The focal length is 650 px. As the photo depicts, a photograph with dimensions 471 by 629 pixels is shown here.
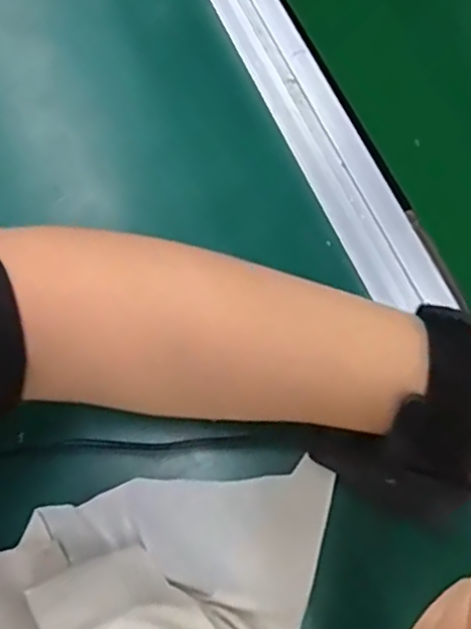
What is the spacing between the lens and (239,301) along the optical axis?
0.867 feet

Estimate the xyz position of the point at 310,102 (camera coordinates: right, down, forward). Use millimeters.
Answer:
(46, -134, 404)

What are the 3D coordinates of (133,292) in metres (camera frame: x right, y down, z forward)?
(-0.040, -0.010, 0.253)

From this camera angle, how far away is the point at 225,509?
0.342 m

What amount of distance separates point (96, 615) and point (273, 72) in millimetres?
318

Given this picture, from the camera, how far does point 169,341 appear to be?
264 mm

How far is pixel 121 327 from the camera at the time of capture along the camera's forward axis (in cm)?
25.7

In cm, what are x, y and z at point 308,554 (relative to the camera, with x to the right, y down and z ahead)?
(3.4, 11.5, 33.0)

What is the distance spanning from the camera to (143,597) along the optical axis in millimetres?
299

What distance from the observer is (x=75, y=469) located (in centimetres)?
34.6

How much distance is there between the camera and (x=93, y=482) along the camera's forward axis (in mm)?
348

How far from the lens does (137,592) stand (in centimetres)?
30.1

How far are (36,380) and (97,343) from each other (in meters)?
0.031

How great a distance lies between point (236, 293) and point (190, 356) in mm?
32

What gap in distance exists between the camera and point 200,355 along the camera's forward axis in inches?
10.49
